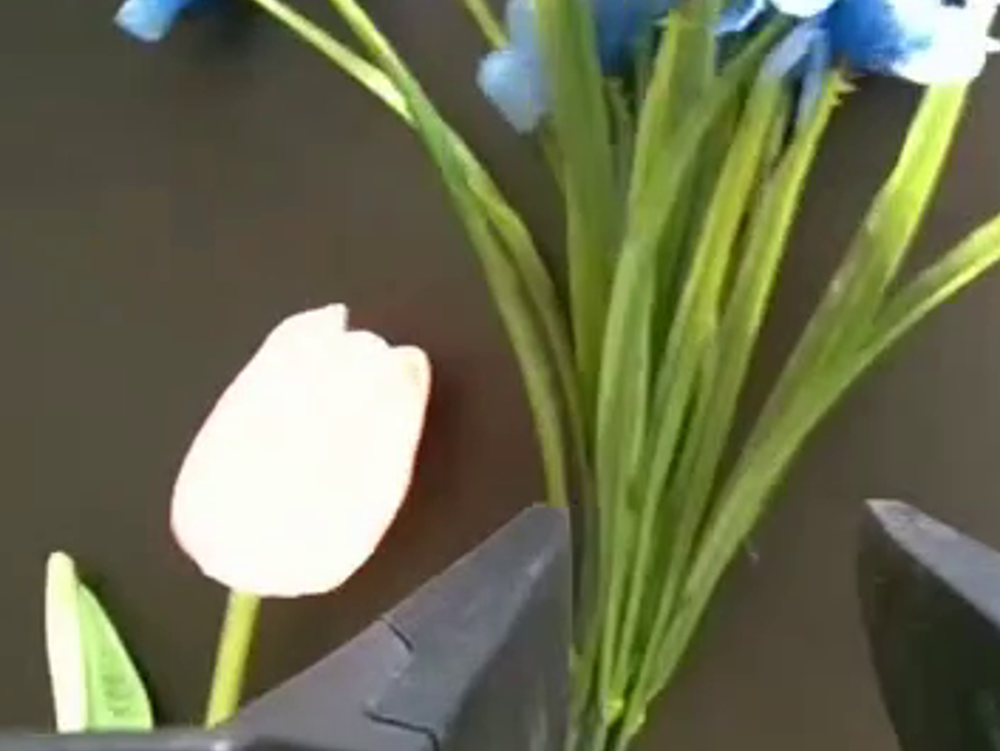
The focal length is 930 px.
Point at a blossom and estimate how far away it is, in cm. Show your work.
Position in the image: (298, 466)
Opposite edges: (230, 588), (376, 335)
Size in pixels = sqrt((376 - 230)**2 + (588 - 335)**2) = 292 px
Actual size ~ 4.5 cm
Depth = focal length * actual size / size in pixels = 930 * 4.5 / 292 = 14.3 cm
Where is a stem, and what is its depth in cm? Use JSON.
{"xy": [236, 675], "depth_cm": 16.3}
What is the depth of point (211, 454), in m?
0.143
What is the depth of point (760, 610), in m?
0.161
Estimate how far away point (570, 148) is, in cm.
13.8
